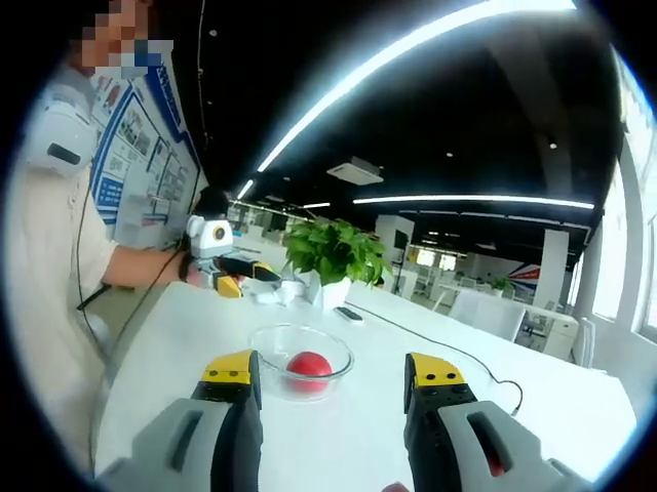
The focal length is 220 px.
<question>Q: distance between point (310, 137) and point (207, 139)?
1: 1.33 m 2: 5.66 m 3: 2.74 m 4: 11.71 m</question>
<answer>3: 2.74 m</answer>
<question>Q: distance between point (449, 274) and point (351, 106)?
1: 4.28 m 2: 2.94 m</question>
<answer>1: 4.28 m</answer>
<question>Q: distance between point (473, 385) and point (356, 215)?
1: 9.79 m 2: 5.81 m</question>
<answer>2: 5.81 m</answer>
